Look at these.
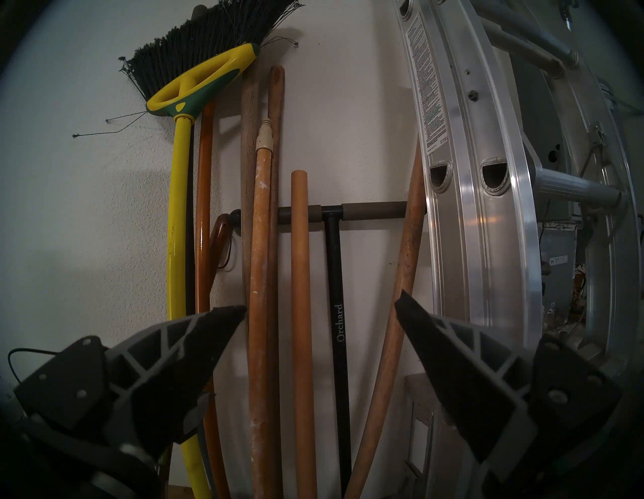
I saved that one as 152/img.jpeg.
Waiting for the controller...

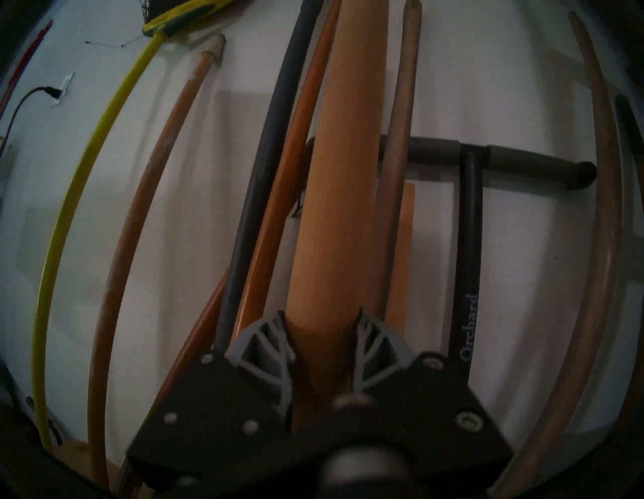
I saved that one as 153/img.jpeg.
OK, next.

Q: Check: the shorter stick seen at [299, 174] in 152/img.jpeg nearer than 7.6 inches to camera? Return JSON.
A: {"result": false}
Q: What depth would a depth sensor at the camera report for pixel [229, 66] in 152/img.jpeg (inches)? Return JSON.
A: {"result_in": 13.9}
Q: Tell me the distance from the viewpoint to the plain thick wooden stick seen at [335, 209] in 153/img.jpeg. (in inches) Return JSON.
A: {"result_in": 3.8}
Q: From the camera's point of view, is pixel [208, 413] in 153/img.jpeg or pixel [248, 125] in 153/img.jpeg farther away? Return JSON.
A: {"result": "pixel [248, 125] in 153/img.jpeg"}
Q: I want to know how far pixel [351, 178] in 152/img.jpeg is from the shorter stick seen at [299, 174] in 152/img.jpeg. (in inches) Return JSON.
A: {"result_in": 4.9}
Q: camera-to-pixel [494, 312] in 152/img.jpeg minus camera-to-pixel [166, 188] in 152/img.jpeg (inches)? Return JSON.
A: {"result_in": -8.8}
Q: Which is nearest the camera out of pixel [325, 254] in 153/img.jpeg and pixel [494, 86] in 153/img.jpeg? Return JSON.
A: {"result": "pixel [325, 254] in 153/img.jpeg"}
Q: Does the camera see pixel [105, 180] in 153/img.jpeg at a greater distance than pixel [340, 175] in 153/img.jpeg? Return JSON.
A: {"result": true}
